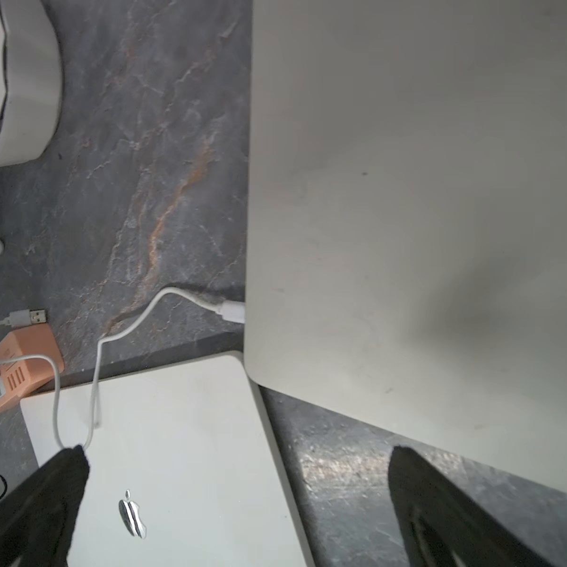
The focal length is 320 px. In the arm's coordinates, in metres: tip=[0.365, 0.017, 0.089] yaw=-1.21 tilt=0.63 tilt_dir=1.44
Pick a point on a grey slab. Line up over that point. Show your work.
Grey slab: pixel (116, 217)
Going straight down, the gripper lands at: (317, 375)
Error right in the image ~ -0.158 m
Error up in the image ~ 0.068 m
Image right, in the arm's axes = (cos(yaw), sin(yaw)) = (cos(-1.21), sin(-1.21)) = (0.353, -0.936)
Image up, in the arm's axes = (-sin(yaw), cos(yaw)) = (0.936, 0.353)
Move = error right * image right + error up * image up = -0.158 * (0.353, -0.936) + 0.068 * (0.936, 0.353) = (0.008, 0.172) m
New position = tip + move = (0.365, 0.017) + (0.008, 0.172) = (0.373, 0.189) m
Length of the move = sqrt(0.008**2 + 0.172**2) = 0.172 m
Already lined up (within 0.02 m)? 0.172 >= 0.02, so no
